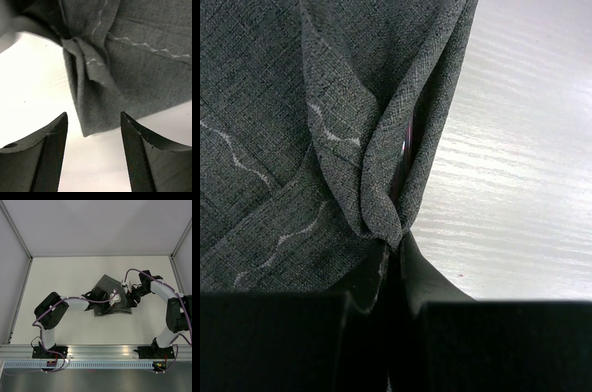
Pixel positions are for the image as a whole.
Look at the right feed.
Measured sideways from the fingers, the position of the napkin at pixel [255, 98] is 0.06 m to the left.
Along where the gripper points, the separation between its tips and the napkin at pixel [255, 98] is 0.04 m.
